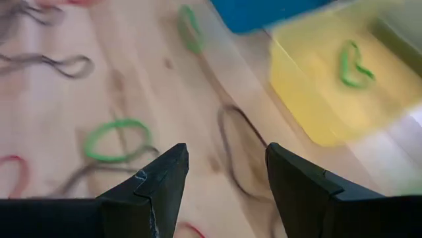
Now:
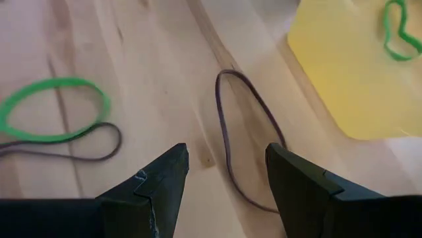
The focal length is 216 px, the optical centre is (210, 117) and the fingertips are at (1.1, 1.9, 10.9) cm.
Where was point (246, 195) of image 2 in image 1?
[245, 190]
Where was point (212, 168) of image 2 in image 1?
[220, 173]
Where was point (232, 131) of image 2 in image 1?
[232, 146]
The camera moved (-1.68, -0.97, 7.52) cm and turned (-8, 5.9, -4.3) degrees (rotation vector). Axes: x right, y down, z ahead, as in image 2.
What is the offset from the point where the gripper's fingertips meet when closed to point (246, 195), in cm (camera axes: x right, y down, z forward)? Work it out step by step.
In image 1: (245, 190)
Lens distortion: small
Without the rotation = (245, 190) rotated by (8, -5.9, 4.3) degrees = (217, 159)
Parallax in y = 159 - 195 = -36 px
Pixels from centre = 159 - 117 = 42 px
Depth = (focal length · move down - pixels from centre · move ahead) / parallax = (216 · (-0.97) - 42 · 7.52) / (-36) = (-209.52 - 315.84) / (-36) = -525.36 / (-36) = 14.6 cm
Right of the camera = (x - centre x) · depth / focal length = (246 - 210) · 14.6 / 216 = 2.4 cm
Down from the camera = (y - centre y) · depth / focal length = (195 - 117) · 14.6 / 216 = 5.3 cm
Offset = (right, down, depth) - fingertips = (2.4, 5.3, 14.6) - (1.1, 1.9, 10.9) = (1.3, 3.4, 3.7) cm
Would the fingertips close on that exact spot? no
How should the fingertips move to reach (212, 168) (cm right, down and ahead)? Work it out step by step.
In image 1: (220, 173)
Lens distortion: small
Without the rotation = (220, 173) rotated by (8, -5.9, 4.3) degrees = (195, 142)
Parallax in y = 142 - 168 = -26 px
Pixels from centre = 142 - 117 = 25 px
Depth = (focal length · move down - pixels from centre · move ahead) / parallax = (216 · (-0.97) - 25 · 7.52) / (-26) = (-209.52 - 188) / (-26) = -397.52 / (-26) = 15.3 cm
Right of the camera = (x - centre x) · depth / focal length = (212 - 210) · 15.3 / 216 = 0.1 cm
Down from the camera = (y - centre y) · depth / focal length = (168 - 117) · 15.3 / 216 = 3.6 cm
Offset = (right, down, depth) - fingertips = (0.1, 3.6, 15.3) - (1.1, 1.9, 10.9) = (-1.0, 1.7, 4.4) cm
Would the fingertips close on that exact spot? no
